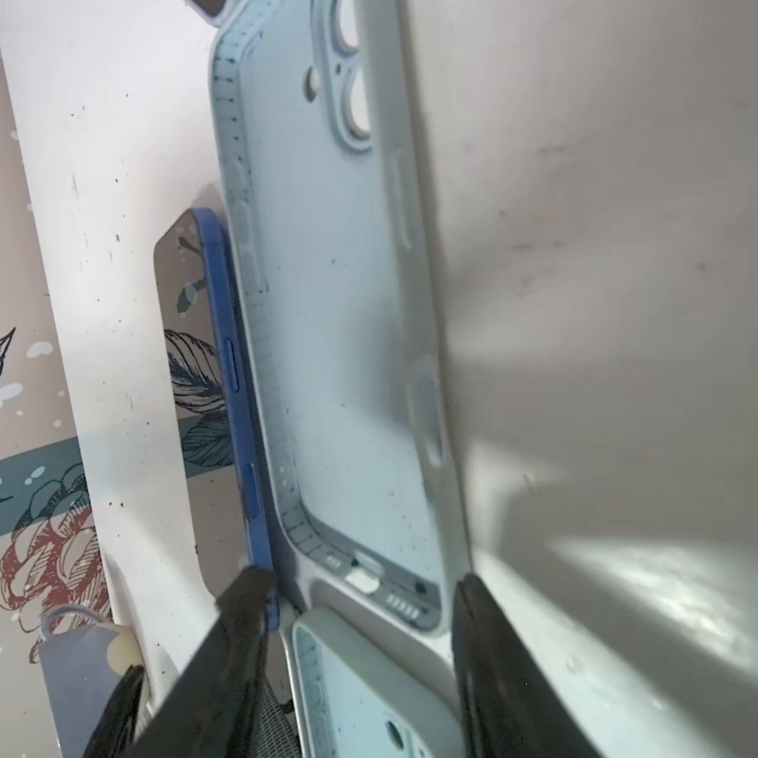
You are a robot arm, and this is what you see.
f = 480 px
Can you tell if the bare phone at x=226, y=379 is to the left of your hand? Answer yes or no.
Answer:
yes
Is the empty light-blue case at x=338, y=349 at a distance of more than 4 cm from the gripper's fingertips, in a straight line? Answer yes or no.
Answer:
yes
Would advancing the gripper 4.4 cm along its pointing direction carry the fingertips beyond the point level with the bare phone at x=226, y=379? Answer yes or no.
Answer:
no
